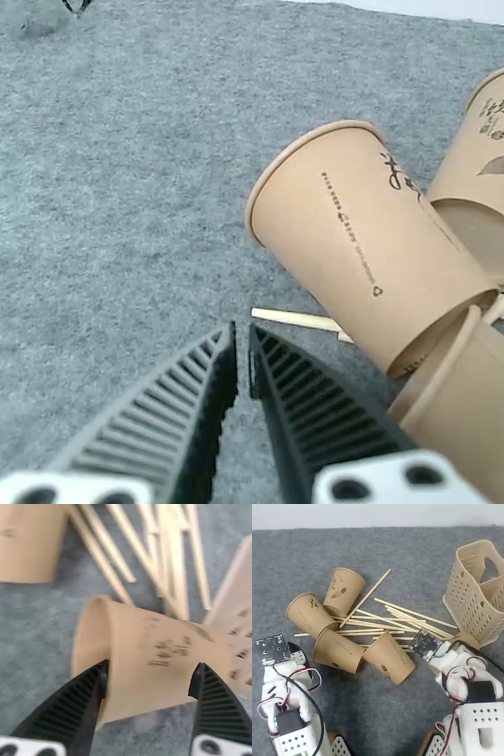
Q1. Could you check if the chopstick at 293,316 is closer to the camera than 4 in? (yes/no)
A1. No.

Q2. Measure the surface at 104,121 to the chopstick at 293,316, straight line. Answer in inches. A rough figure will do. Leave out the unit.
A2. 7

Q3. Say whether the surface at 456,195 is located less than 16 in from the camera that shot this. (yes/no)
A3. Yes.

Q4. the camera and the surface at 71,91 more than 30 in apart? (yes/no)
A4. No.

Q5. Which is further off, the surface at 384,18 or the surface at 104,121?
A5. surface at 384,18

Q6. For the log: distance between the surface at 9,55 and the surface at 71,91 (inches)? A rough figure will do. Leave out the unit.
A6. 3

